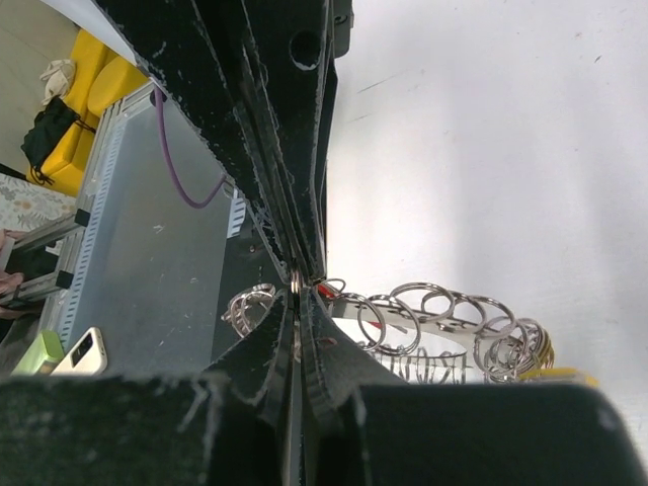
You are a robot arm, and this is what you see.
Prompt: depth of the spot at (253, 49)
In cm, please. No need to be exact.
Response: About 10 cm.

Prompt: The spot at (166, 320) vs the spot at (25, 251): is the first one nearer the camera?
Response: Yes

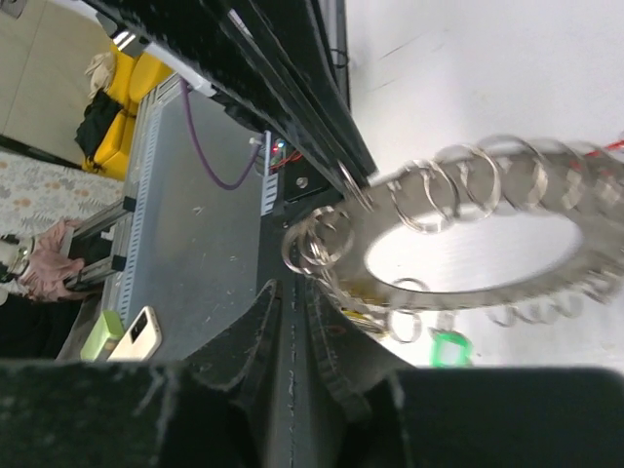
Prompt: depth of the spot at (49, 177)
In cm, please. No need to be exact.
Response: About 223 cm.

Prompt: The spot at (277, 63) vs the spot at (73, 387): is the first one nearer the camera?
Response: No

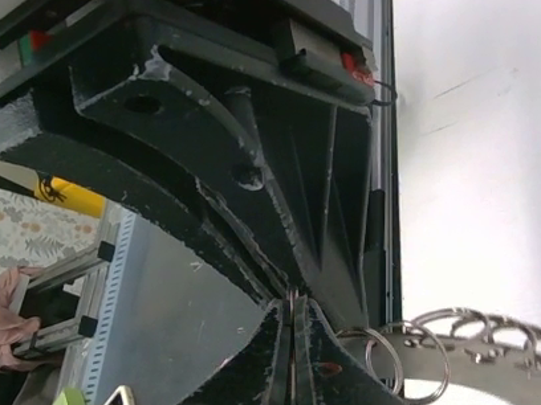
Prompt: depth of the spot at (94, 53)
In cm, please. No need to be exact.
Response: About 12 cm.

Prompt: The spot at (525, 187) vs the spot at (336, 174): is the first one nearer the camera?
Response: No

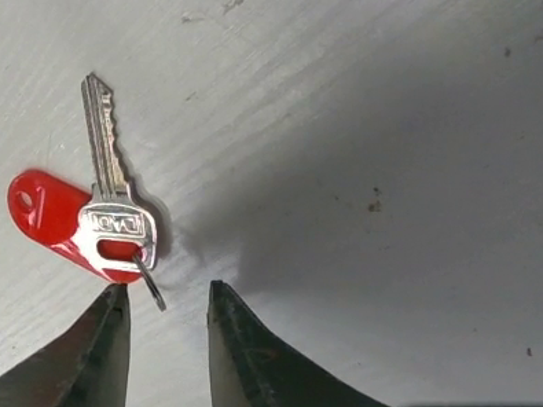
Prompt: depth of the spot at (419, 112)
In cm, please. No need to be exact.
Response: About 12 cm.

